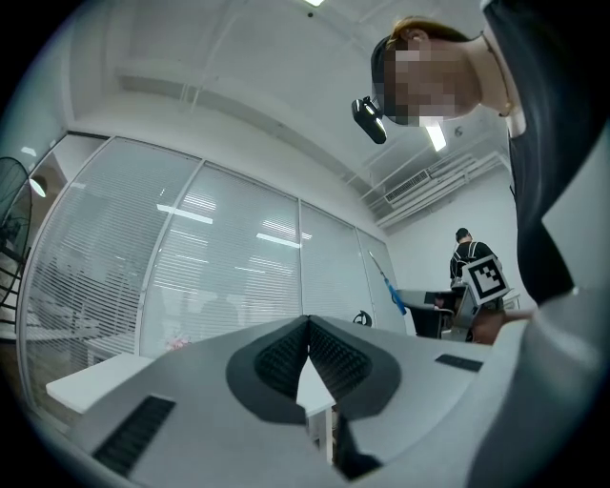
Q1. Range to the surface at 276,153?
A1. 1.751 metres, roughly.

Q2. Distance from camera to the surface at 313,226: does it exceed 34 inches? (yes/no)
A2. Yes

